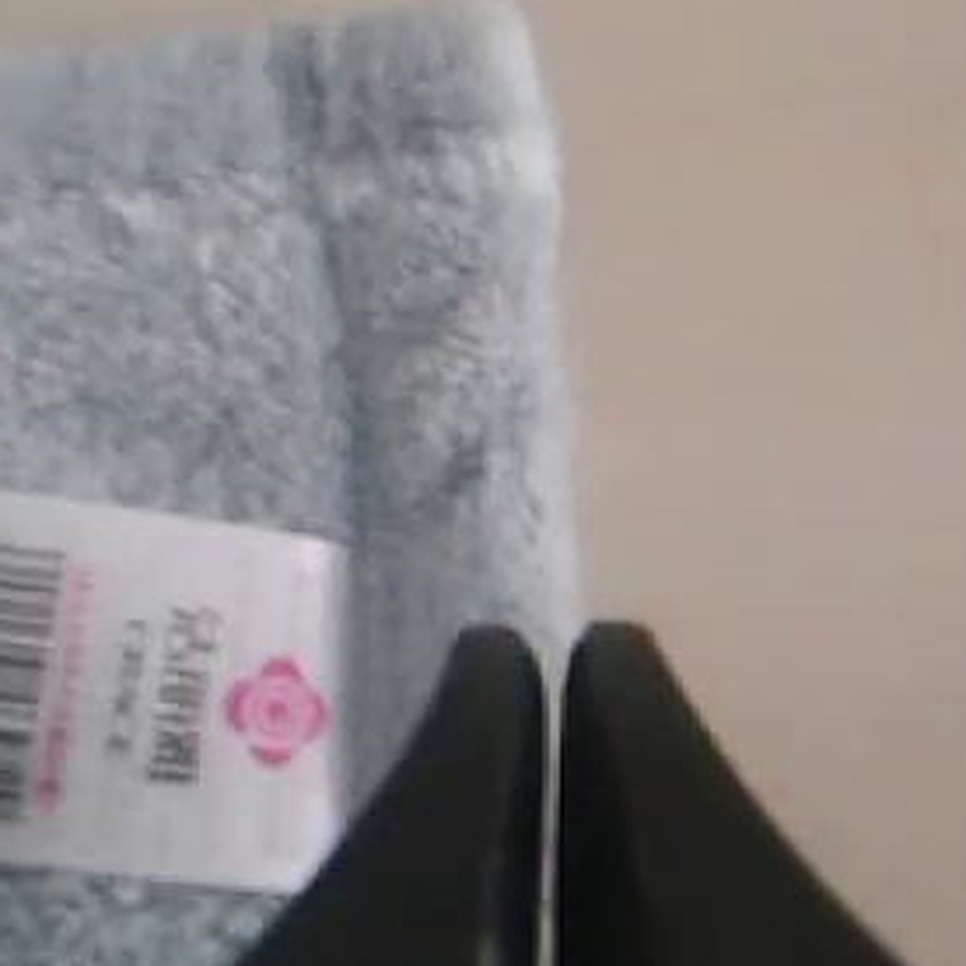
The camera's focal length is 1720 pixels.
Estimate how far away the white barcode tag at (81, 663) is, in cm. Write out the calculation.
Real size ~ 3.2 cm
Edge pixels: (53, 866), (104, 509)
Apparent size = sqrt((104 - 53)**2 + (866 - 509)**2) = 361 px
Distance from the camera = focal length * real size / apparent size = 1720 * 3.2 / 361 = 15.2 cm
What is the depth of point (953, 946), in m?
0.151
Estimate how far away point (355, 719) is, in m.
0.158
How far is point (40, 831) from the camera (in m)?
0.156
